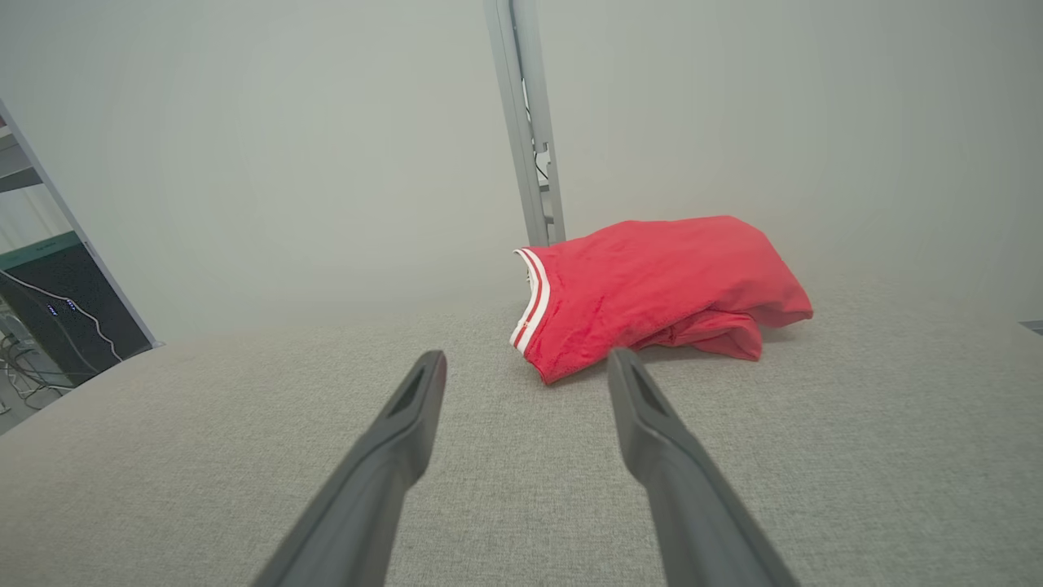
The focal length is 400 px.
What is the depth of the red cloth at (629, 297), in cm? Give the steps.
Real size ≈ 20.2 cm
Edge pixels: (526, 309), (796, 278)
Size in pixels = √((796 - 526)² + (309 - 278)²) = 272 px
Distance from the camera = focal length · real size / size in pixels = 400 · 20.2 / 272 = 29.7 cm
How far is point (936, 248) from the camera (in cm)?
62.8
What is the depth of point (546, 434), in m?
0.255
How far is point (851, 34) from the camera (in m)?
0.532
